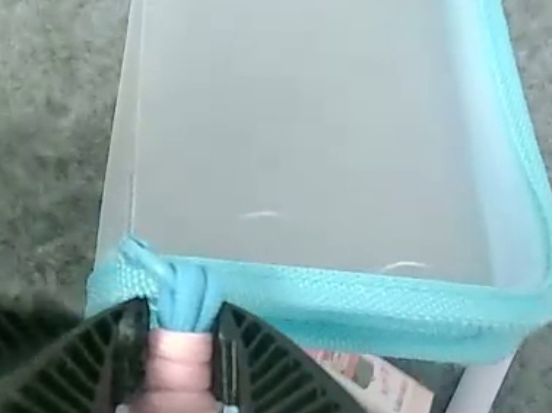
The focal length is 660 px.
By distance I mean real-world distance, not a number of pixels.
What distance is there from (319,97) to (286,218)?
5.1cm

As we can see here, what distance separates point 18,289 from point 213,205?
0.07m

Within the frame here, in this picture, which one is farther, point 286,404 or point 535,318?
point 535,318

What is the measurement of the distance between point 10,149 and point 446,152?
0.16 metres

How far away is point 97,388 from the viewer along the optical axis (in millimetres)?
105

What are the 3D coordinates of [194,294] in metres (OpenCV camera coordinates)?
(-0.018, 0.019, 0.142)

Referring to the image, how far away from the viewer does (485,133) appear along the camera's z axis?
25.0 centimetres

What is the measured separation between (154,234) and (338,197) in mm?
66

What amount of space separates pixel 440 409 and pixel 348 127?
10.4 centimetres

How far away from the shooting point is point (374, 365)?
0.22 metres

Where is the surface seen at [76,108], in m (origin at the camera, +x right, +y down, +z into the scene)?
(-0.072, -0.035, 0.232)

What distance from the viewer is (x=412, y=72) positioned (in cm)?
26.1

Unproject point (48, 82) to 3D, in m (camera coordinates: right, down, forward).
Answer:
(-0.082, -0.045, 0.233)

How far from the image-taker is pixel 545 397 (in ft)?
0.79

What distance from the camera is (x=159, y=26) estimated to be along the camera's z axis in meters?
0.24

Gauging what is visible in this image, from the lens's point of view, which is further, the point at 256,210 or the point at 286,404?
the point at 256,210

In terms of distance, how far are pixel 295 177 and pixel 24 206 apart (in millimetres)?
95

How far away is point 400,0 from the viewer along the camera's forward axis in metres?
0.27

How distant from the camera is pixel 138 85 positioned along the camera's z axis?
23.8cm

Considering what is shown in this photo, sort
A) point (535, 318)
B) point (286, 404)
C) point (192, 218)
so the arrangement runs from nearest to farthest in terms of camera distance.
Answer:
point (286, 404), point (535, 318), point (192, 218)

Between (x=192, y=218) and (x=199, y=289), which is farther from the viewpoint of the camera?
(x=192, y=218)

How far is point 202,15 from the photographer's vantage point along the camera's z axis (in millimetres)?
250

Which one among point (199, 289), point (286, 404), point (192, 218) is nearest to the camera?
point (286, 404)
